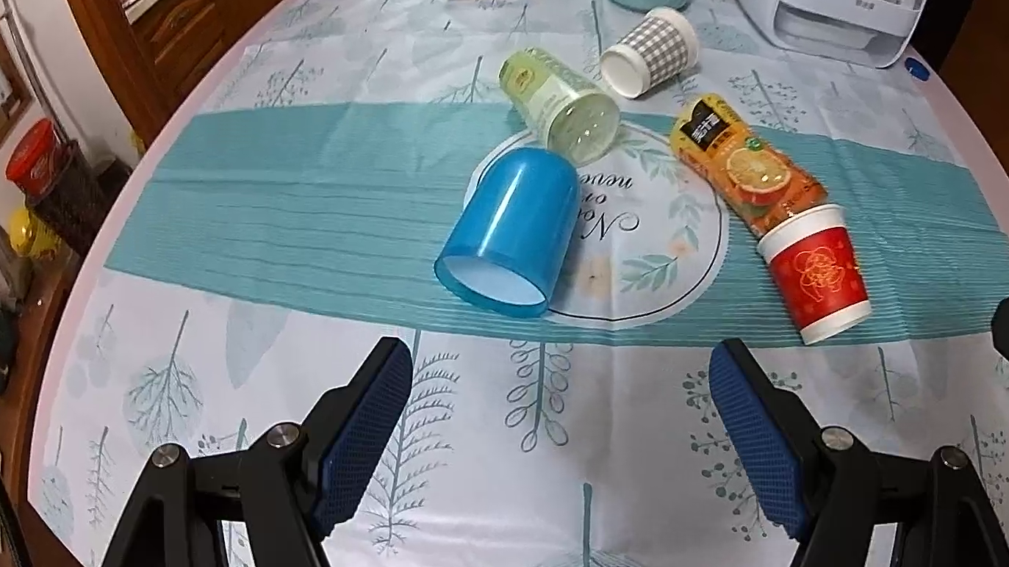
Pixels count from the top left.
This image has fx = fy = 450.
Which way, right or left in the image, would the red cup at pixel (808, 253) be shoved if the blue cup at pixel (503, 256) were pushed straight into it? right
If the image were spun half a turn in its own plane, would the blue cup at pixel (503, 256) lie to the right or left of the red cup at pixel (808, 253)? right
